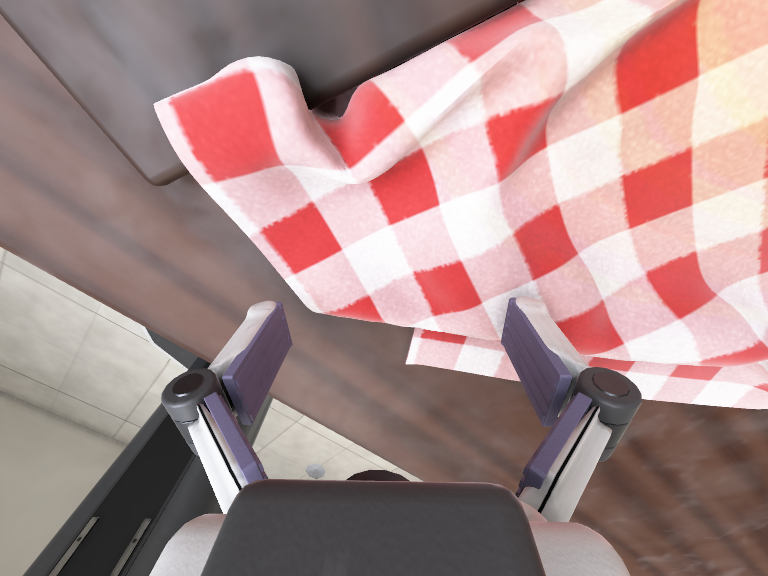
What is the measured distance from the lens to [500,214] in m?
0.122

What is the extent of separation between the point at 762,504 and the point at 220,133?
1.465ft

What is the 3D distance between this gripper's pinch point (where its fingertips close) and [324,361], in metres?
0.069

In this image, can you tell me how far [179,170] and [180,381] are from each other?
0.254 feet

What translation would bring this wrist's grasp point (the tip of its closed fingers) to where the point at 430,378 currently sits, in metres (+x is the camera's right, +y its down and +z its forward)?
(0.024, 0.041, 0.051)

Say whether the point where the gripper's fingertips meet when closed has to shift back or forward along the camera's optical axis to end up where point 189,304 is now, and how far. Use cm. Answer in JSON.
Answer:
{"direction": "forward", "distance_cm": 2.9}

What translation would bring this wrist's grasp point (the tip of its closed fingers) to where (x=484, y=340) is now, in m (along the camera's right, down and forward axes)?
(0.051, 0.015, 0.032)

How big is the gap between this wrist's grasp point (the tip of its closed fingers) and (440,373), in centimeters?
6.8

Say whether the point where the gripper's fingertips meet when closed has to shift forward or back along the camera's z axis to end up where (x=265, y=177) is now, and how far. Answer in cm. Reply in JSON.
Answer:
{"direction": "back", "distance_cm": 3.3}

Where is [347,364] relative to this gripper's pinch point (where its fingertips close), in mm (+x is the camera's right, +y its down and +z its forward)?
(-27, 32, 48)

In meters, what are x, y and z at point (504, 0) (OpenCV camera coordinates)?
(0.035, -0.083, 0.087)

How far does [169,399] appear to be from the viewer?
86mm

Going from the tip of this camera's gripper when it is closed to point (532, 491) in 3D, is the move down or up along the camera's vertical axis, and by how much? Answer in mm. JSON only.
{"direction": "down", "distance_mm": 31}

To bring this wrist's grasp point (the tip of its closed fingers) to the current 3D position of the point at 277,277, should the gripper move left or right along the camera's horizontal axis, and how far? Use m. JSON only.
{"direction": "left", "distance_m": 0.059}

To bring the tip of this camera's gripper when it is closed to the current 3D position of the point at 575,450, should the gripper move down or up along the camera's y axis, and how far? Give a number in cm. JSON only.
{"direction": "down", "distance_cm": 2.3}

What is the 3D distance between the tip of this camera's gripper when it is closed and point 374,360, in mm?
54

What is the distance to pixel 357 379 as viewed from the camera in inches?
7.46

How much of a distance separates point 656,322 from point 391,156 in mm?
141

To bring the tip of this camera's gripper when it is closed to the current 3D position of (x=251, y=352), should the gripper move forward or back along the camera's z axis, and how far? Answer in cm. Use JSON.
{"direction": "back", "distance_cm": 3.0}

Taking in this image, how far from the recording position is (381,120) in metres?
0.095
